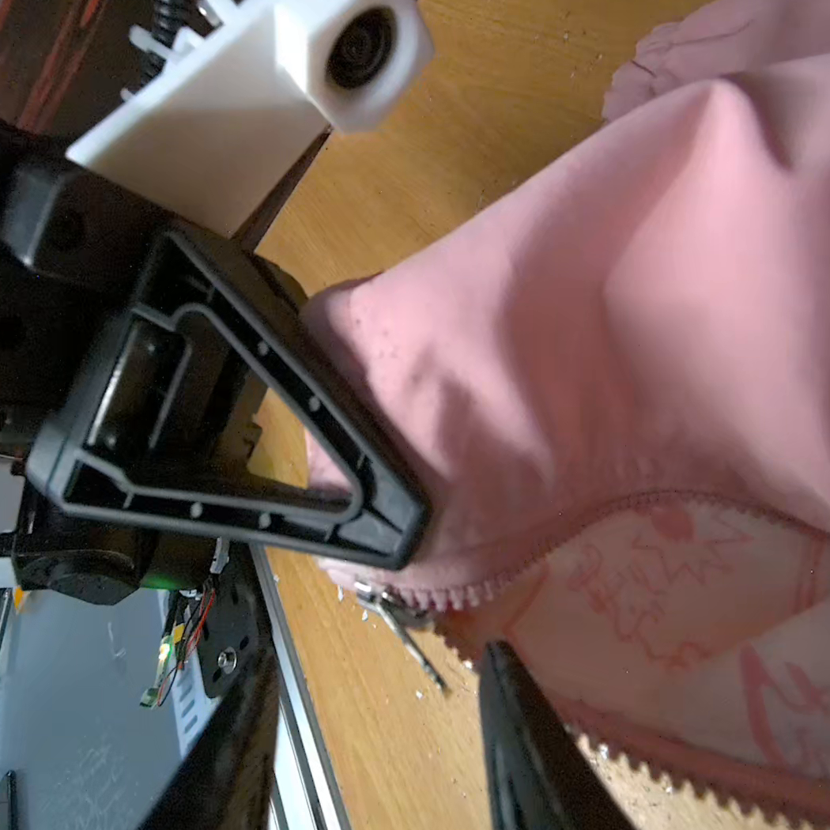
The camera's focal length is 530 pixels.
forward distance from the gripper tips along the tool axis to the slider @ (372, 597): 18 mm
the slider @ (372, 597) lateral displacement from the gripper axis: right 2 mm
